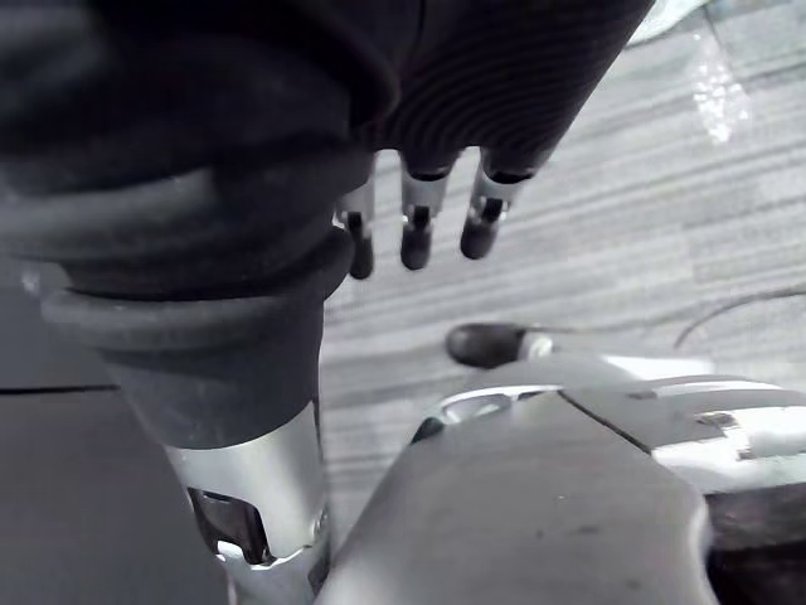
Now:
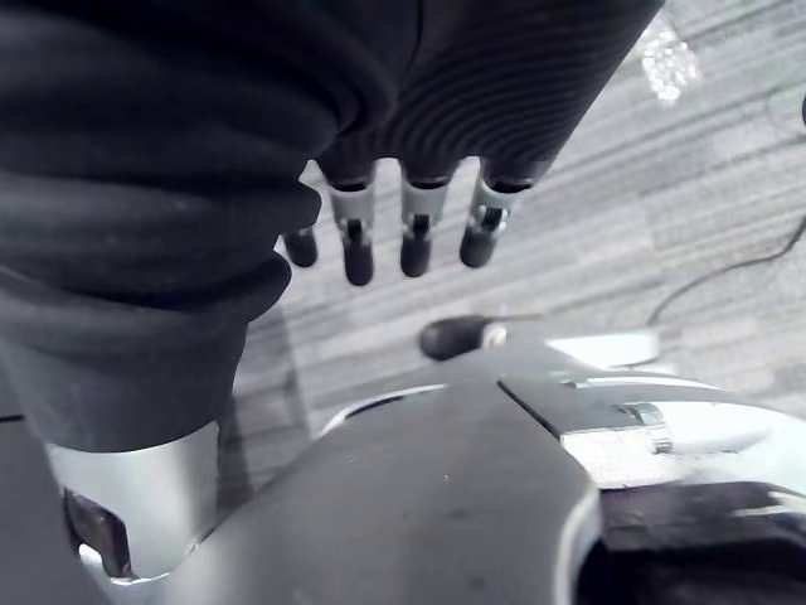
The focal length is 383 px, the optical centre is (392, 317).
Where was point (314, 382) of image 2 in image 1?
[333, 381]
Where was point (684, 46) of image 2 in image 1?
[738, 86]
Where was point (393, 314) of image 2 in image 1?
[422, 320]
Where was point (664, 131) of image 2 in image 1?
[713, 167]
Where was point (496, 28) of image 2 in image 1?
on the gripper
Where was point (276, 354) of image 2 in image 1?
hidden
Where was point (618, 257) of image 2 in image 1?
[658, 286]
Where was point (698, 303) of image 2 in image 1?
[734, 339]
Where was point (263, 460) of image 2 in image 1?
hidden
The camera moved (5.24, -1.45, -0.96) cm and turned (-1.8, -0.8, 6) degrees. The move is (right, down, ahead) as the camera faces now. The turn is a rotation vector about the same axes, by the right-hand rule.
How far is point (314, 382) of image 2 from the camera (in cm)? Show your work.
Same point in image 1: (333, 381)
Lens distortion: small
Corrected for the turn = (333, 381) rotated by (1.8, 0.8, -6) degrees = (345, 374)
Shift in x = 345 - 314 = 31 px
Pixels from centre = 345 - 392 = -47 px
Depth = (focal length × move right - pixels from centre × move ahead) / shift = (383 × 5.24 - (-47) × (-0.96)) / 31 = (2006.92 - 45.12) / 31 = 1961.8 / 31 = 63.3 cm
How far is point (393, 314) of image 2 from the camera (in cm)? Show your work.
Same point in image 1: (422, 320)
Lens distortion: small
Corrected for the turn = (422, 320) rotated by (1.8, 0.8, -6) degrees = (427, 305)
Shift in x = 427 - 393 = 34 px
Pixels from centre = 427 - 392 = 35 px
Depth = (focal length × move right - pixels from centre × move ahead) / shift = (383 × 5.24 - 35 × (-0.96)) / 34 = (2006.92 - (-33.6)) / 34 = 2040.52 / 34 = 60.0 cm
